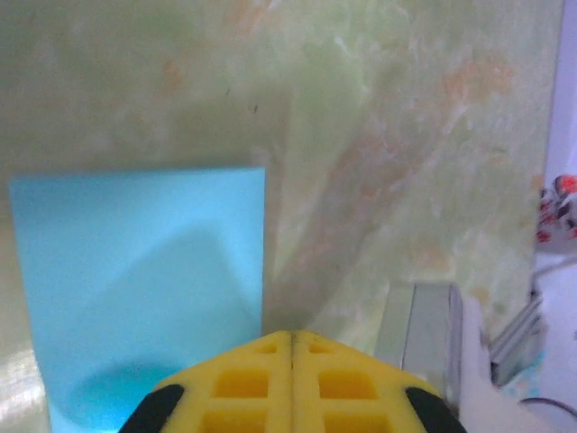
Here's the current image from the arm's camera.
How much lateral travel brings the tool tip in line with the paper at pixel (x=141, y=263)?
The lateral move that lines the hand up with the paper at pixel (x=141, y=263) is 2.5 inches to the left.
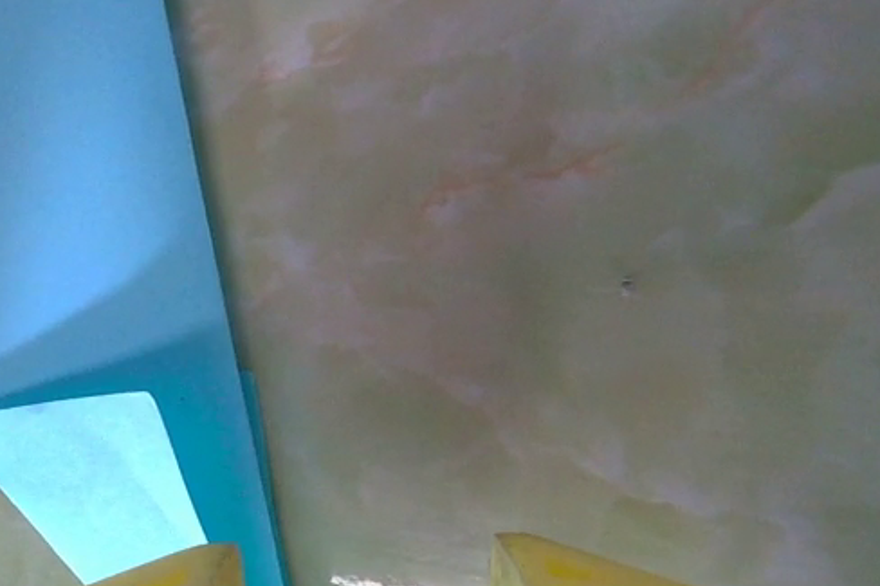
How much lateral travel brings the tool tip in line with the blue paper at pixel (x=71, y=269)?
The lateral move that lines the hand up with the blue paper at pixel (x=71, y=269) is 2.7 inches to the left.
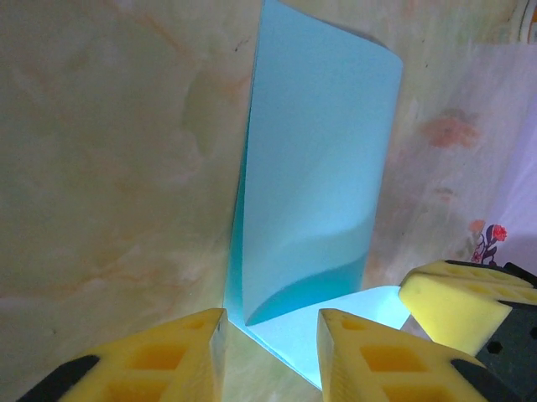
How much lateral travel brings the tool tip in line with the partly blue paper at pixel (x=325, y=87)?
The lateral move that lines the hand up with the partly blue paper at pixel (x=325, y=87) is 0.7 inches to the right.
